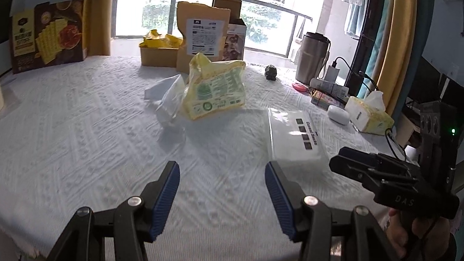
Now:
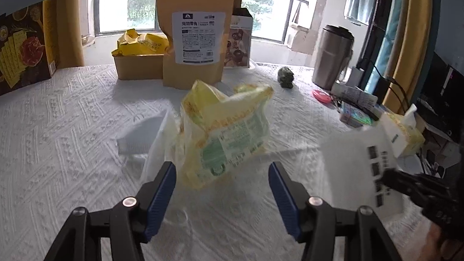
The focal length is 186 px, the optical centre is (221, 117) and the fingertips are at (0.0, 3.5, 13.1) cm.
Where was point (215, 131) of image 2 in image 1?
[207, 80]
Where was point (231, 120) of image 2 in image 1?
[216, 73]
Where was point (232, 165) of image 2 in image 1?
[216, 106]
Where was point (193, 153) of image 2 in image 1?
[193, 88]
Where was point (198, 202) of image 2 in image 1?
[193, 130]
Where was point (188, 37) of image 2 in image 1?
[196, 36]
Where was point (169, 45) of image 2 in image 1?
[183, 42]
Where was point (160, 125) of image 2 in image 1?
[174, 80]
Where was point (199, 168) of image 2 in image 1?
[195, 101]
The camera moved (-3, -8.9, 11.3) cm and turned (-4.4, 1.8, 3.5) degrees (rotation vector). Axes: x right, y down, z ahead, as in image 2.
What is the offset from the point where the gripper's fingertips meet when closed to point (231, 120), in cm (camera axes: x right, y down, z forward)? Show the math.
In image 1: (216, 73)
Lens distortion: small
Corrected for the turn = (216, 73) rotated by (4.4, -1.8, -3.5) degrees = (207, 58)
Shift in y = 58 − 120 = -62 px
Pixels from centre = 58 − 117 = -59 px
Depth = (focal length × move down − pixels from centre × move ahead) / shift = (186 × (-8.9) − (-59) × 11.3) / (-62) = (-1655.4 − (-666.7)) / (-62) = -988.7 / (-62) = 15.9 cm
Right of the camera = (x − centre x) × depth / focal length = (231 − 221) × 15.9 / 186 = 0.9 cm
Down from the camera = (y − centre y) × depth / focal length = (120 − 117) × 15.9 / 186 = 0.3 cm
Offset = (right, down, depth) − fingertips = (0.9, 0.3, 15.9) − (0.0, 3.5, 13.1) = (0.9, -3.2, 2.8) cm
Between the fingers? no
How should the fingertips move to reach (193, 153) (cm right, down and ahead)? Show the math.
In image 1: (193, 88)
Lens distortion: small
Corrected for the turn = (193, 88) rotated by (4.4, -1.8, -3.5) degrees = (184, 75)
Shift in y = 75 − 153 = -78 px
Pixels from centre = 75 − 117 = -42 px
Depth = (focal length × move down − pixels from centre × move ahead) / shift = (186 × (-8.9) − (-42) × 11.3) / (-78) = (-1655.4 − (-474.6)) / (-78) = -1180.8 / (-78) = 15.1 cm
Right of the camera = (x − centre x) × depth / focal length = (193 − 221) × 15.1 / 186 = -2.3 cm
Down from the camera = (y − centre y) × depth / focal length = (153 − 117) × 15.1 / 186 = 2.9 cm
Offset = (right, down, depth) − fingertips = (-2.3, 2.9, 15.1) − (0.0, 3.5, 13.1) = (-2.3, -0.6, 2.0) cm
Between the fingers? no
